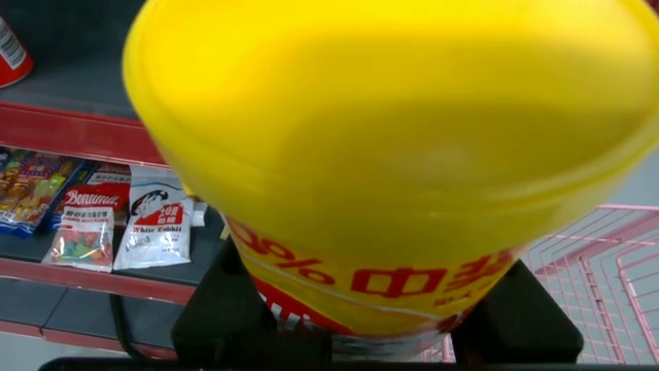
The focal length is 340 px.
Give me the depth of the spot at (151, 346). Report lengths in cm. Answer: I'd estimate 92.3 centimetres.
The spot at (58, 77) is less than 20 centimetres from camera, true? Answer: Nope
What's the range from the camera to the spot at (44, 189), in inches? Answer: Close to 26.8 inches.
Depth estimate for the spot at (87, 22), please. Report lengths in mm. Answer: Close to 349 millimetres.
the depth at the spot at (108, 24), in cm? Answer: It's roughly 35.2 centimetres from the lens.
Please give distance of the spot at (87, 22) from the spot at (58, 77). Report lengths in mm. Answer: ~97 millimetres
